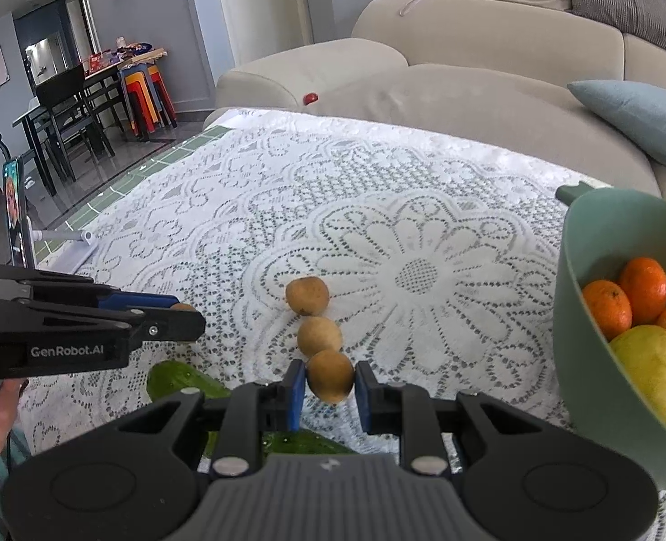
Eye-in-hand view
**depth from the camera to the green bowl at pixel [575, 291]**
Depth: 0.110 m.

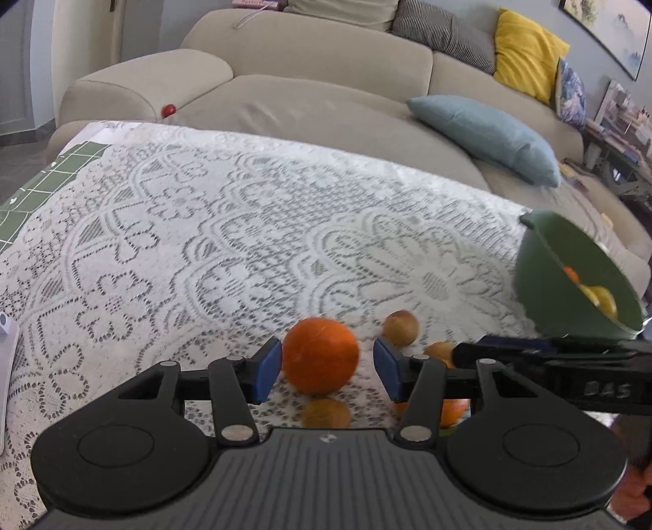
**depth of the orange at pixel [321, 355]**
Depth: 0.146 m.

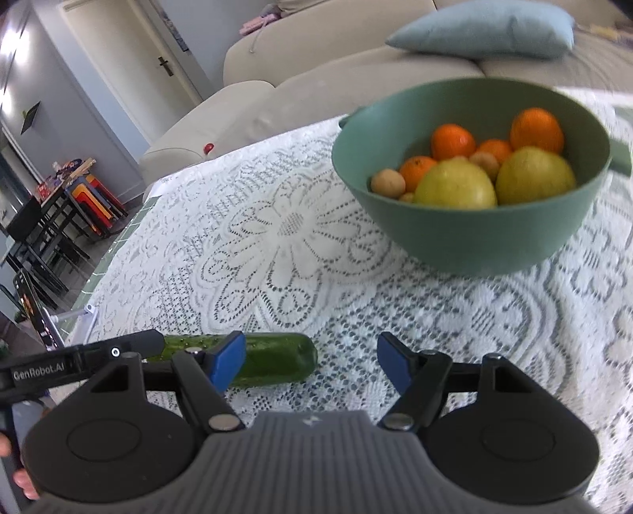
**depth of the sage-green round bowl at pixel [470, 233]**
Depth: 0.121 m.

